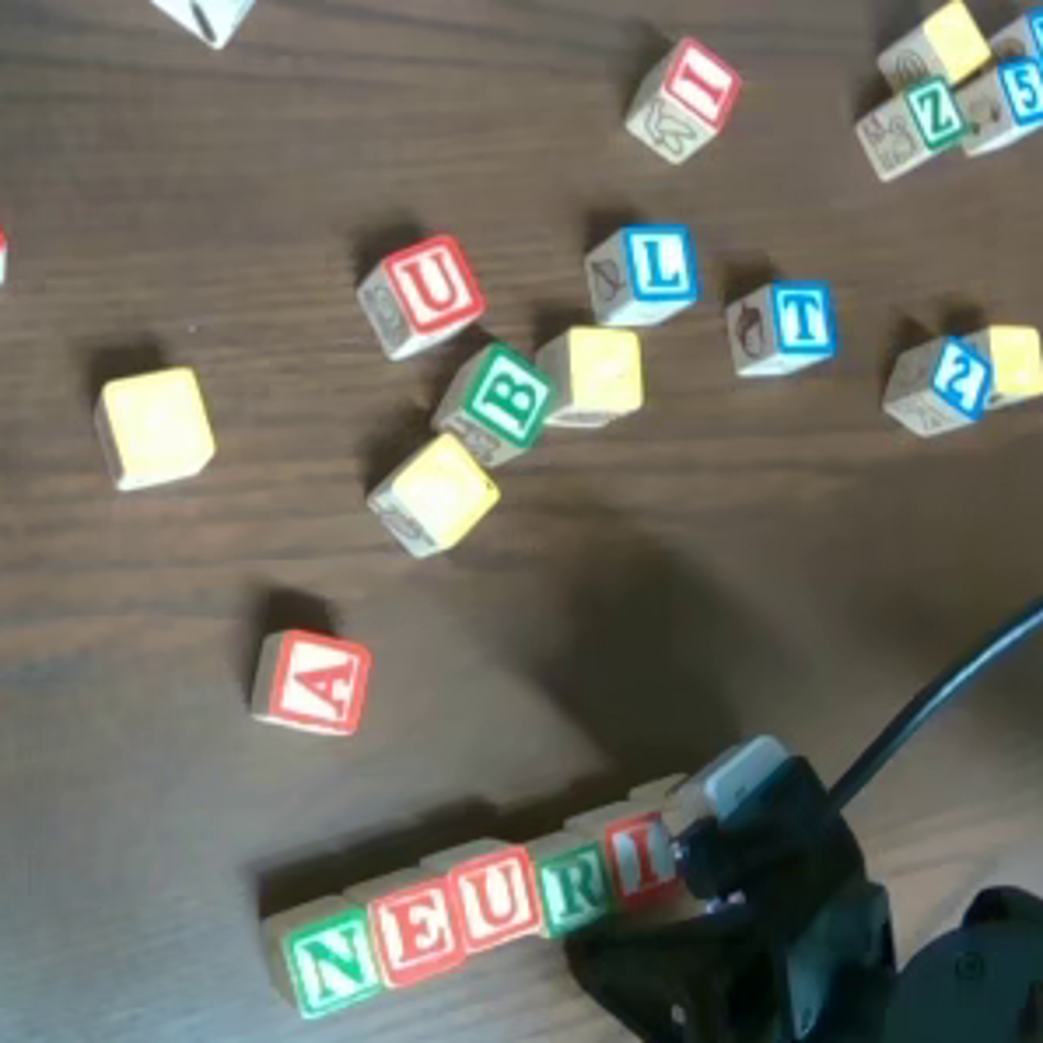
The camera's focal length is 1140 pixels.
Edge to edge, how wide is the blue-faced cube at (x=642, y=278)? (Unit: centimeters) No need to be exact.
4 centimetres
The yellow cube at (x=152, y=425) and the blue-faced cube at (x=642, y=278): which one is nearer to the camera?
the yellow cube
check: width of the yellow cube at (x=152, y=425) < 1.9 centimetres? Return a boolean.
false
